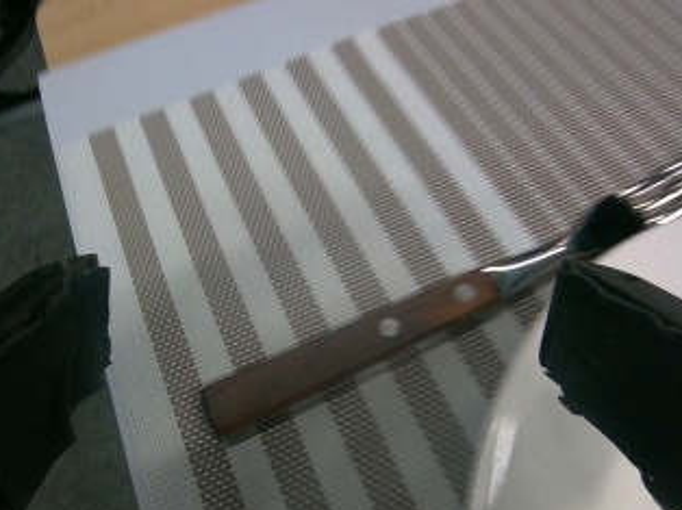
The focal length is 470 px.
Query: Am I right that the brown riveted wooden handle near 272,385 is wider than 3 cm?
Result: no
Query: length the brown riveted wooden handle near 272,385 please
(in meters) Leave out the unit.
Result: 0.100
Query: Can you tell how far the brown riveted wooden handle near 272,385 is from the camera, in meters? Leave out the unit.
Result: 0.144
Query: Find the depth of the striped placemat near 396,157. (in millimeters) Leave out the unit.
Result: 183
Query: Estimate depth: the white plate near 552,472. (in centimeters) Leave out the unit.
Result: 10.5
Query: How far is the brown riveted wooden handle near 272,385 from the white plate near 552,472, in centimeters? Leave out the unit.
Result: 7.5
